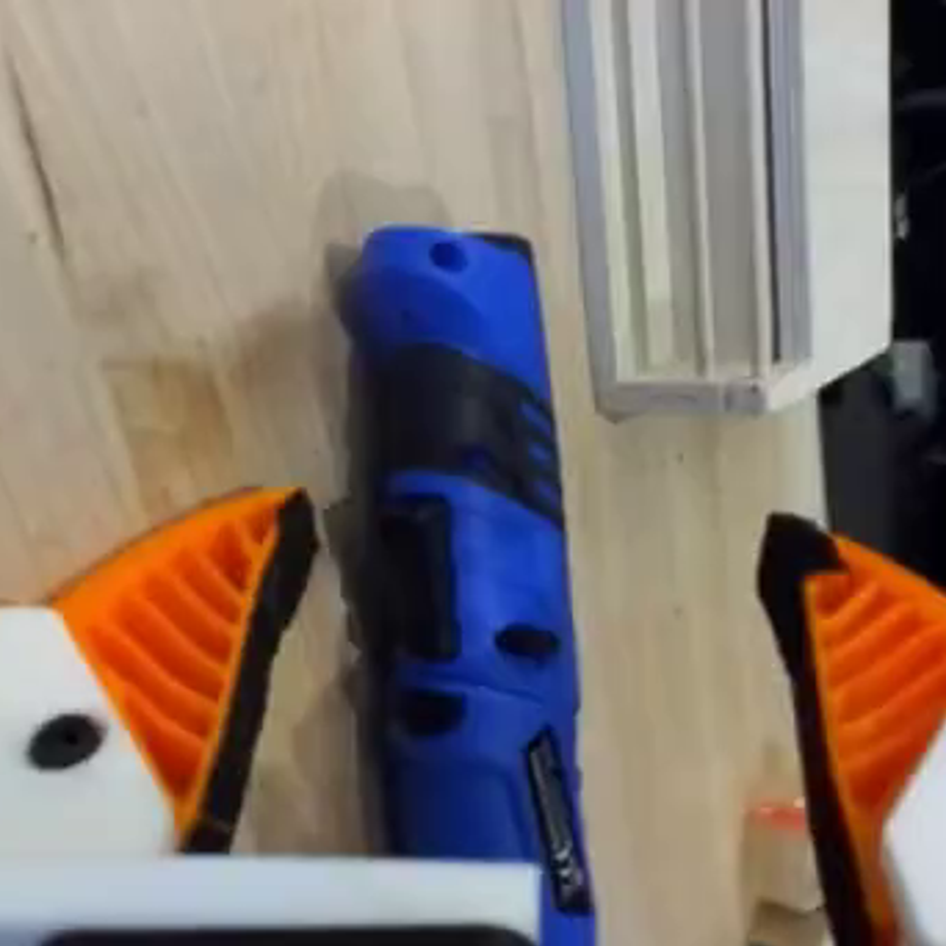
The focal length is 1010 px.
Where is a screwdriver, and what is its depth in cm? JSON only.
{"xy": [457, 585], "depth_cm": 20.9}
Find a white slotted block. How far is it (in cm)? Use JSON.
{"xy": [687, 195], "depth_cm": 28.8}
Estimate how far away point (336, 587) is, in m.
0.223
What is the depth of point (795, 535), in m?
0.191
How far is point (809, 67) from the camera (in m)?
0.272
